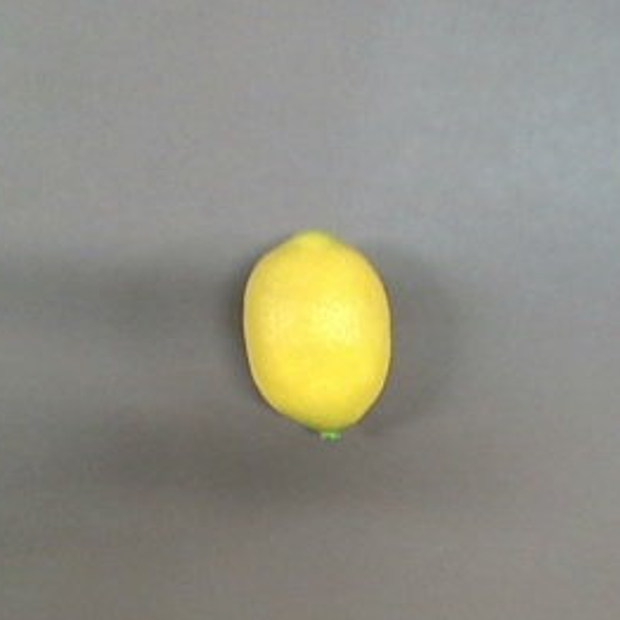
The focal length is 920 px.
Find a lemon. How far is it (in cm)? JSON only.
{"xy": [313, 299], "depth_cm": 36.0}
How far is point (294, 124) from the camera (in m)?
0.40
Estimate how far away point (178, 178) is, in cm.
40.4
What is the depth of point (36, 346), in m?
0.41
